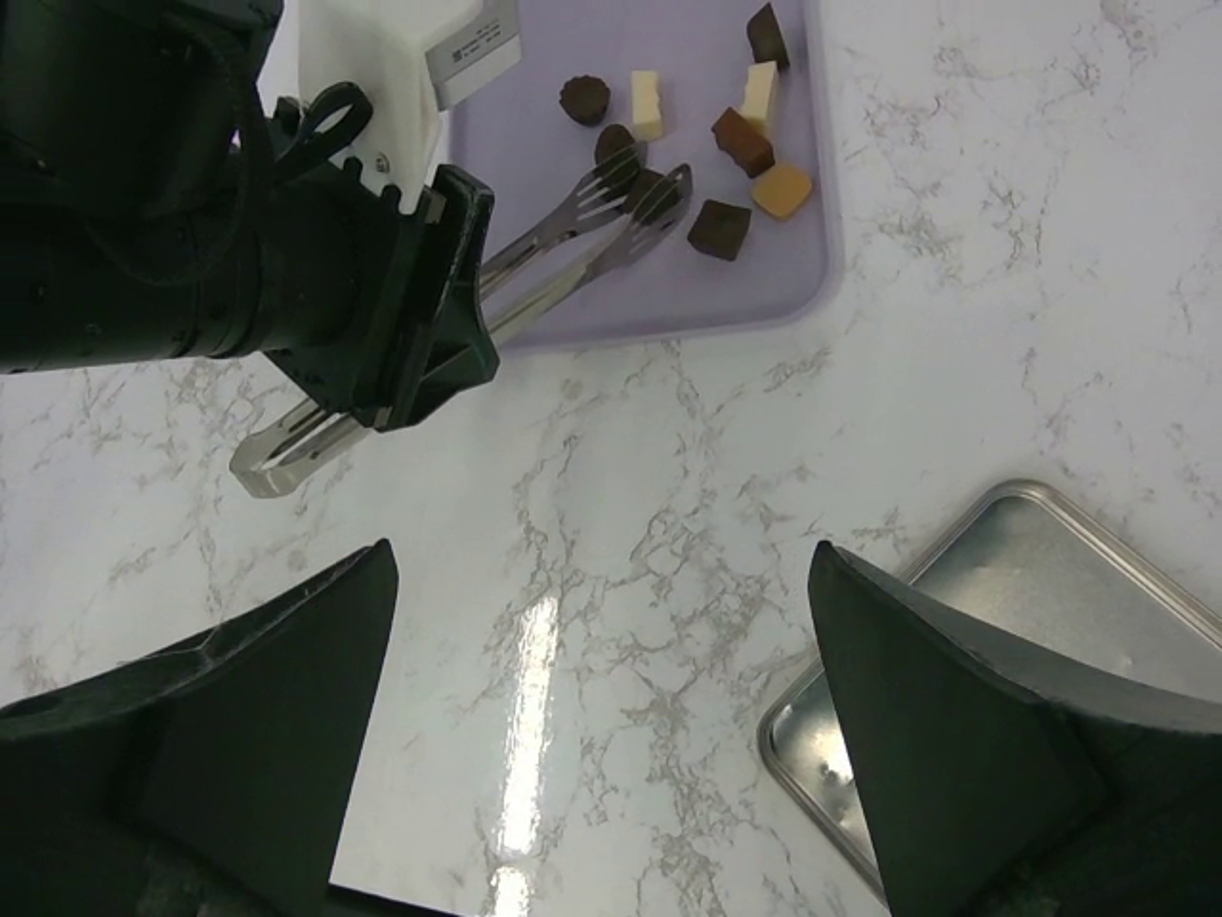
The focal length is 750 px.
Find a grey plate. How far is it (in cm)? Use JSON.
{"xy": [1028, 564], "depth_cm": 34.1}
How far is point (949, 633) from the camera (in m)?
0.10
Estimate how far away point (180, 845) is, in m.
0.07
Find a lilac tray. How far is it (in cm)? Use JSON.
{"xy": [516, 142], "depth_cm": 46.1}
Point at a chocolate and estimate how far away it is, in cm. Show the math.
Location: (749, 148)
Edge pixels: (718, 120), (768, 167)
Size in pixels = sqrt((768 - 718)**2 + (167 - 120)**2) = 69 px
True size ~ 3.8 cm
Depth = focal length * true size / size in pixels = 750 * 3.8 / 69 = 41.3 cm
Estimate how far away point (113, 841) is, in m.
0.07
